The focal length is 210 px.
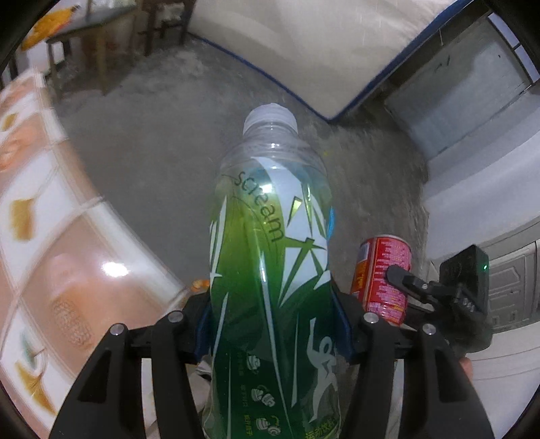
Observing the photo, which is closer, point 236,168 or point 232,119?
point 236,168

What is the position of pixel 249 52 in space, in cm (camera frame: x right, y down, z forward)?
(-12.9, -107.4, 93.5)

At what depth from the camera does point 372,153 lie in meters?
1.197

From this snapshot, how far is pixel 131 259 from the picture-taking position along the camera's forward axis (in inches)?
19.24

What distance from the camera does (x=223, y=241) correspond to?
9.7 centimetres

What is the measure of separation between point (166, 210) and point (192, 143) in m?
0.288

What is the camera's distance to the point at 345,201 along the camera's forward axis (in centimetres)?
92.0

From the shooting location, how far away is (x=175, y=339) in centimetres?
6.8

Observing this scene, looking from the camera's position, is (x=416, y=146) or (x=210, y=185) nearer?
(x=210, y=185)

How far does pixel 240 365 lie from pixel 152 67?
4.286 ft

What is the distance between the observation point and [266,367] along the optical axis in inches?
2.95

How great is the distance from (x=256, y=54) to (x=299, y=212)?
4.377 feet

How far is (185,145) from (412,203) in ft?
4.856

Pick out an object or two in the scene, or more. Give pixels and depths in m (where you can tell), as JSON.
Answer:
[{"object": "grey concrete floor", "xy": [162, 141], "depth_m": 0.652}, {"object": "red can", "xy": [383, 280], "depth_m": 0.173}, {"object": "plastic bottle", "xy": [270, 257], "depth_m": 0.088}, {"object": "white mattress", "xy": [303, 44]}]

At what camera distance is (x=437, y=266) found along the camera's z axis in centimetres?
106.1

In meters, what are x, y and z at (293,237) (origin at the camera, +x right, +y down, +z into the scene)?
(0.010, 0.004, 0.093)

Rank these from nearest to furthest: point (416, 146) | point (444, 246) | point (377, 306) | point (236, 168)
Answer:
1. point (236, 168)
2. point (377, 306)
3. point (444, 246)
4. point (416, 146)

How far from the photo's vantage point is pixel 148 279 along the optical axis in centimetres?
49.4
